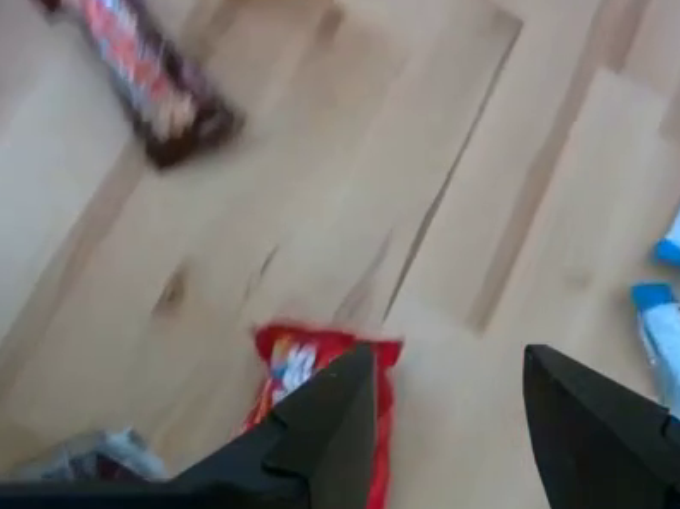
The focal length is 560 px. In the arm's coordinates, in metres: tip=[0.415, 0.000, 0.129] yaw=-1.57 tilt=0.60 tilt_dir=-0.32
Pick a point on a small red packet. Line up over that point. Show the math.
Small red packet: at (300, 348)
Spot straight below the gripper: (362, 380)
Error right in the image ≈ -0.027 m
Error up in the image ≈ 0.012 m
Image right, in the arm's axes = (cos(yaw), sin(yaw)) = (cos(-1.57), sin(-1.57)) = (0.001, -1.000)
Image up, in the arm's axes = (-sin(yaw), cos(yaw)) = (1.000, 0.001)
Move = error right × image right + error up × image up = -0.027 × (0.001, -1.000) + 0.012 × (1.000, 0.001) = (0.012, 0.027) m
Goal = tip + move = (0.415, 0.000) + (0.012, 0.027) = (0.427, 0.027) m
Length of the move = √(0.012² + 0.027²) = 0.030 m
Lined up already (within 0.02 m)? 0.030 ≥ 0.02, so no
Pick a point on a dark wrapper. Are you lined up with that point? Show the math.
Dark wrapper: at (182, 113)
Spot straight below the gripper: (362, 380)
Error right in the image ≈ -0.077 m
Error up in the image ≈ 0.104 m
Image right, in the arm's axes = (cos(yaw), sin(yaw)) = (cos(-1.57), sin(-1.57)) = (0.001, -1.000)
Image up, in the arm's axes = (-sin(yaw), cos(yaw)) = (1.000, 0.001)
Move = error right × image right + error up × image up = -0.077 × (0.001, -1.000) + 0.104 × (1.000, 0.001) = (0.104, 0.077) m
Goal = tip + move = (0.415, 0.000) + (0.104, 0.077) = (0.519, 0.077) m
Length of the move = √(0.104² + 0.077²) = 0.129 m
Lined up (within 0.02 m)? 0.129 ≥ 0.02, so no
